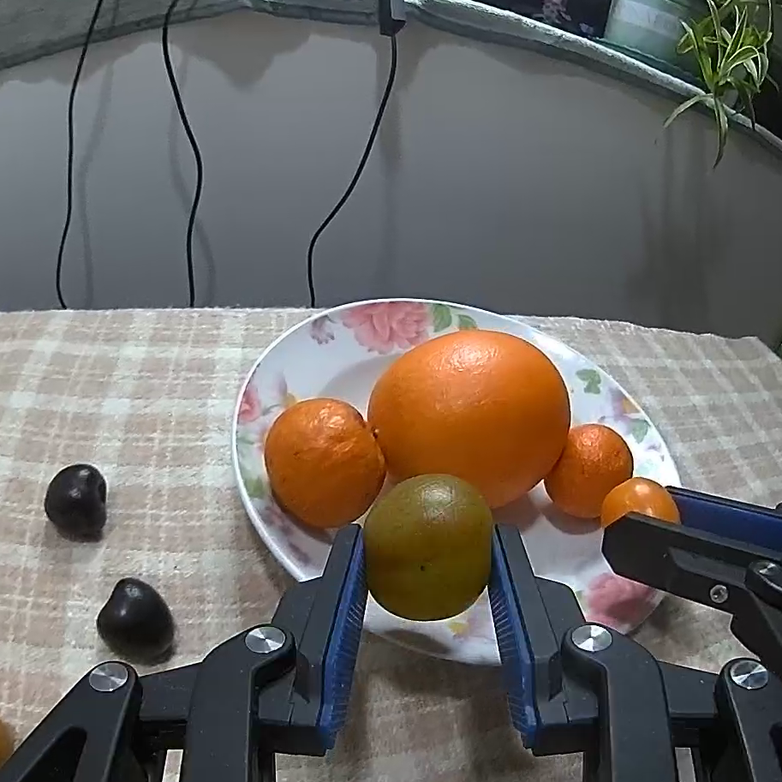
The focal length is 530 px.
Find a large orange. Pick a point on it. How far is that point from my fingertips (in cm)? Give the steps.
Where the fingertips would meet: pixel (427, 542), depth ≈ 13.1 cm
Large orange: pixel (468, 406), depth ≈ 16.4 cm
Ahead = object depth - fingertip depth = 16.4 - 13.1 = 3.3 cm
Right of the fingertips ≈ 1.3 cm
Down from the fingertips ≈ -3.4 cm
Straight-line distance = √(ahead² + right² + down²) = √(3.3² + 1.3² + (-3.4)²) = 4.9 cm
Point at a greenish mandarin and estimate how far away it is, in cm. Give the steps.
Location: (427, 547)
Edges: (364, 548), (492, 548)
Apparent size = 492 - 364 = 128 px
Real size ≈ 2.8 cm
Depth = focal length × real size / apparent size = 530 × 2.8 / 128 = 11.6 cm
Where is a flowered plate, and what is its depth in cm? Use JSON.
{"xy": [301, 366], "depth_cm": 20.8}
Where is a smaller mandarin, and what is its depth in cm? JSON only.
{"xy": [589, 468], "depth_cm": 18.7}
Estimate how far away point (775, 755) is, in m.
0.047
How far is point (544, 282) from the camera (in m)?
0.545
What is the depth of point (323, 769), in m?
0.123
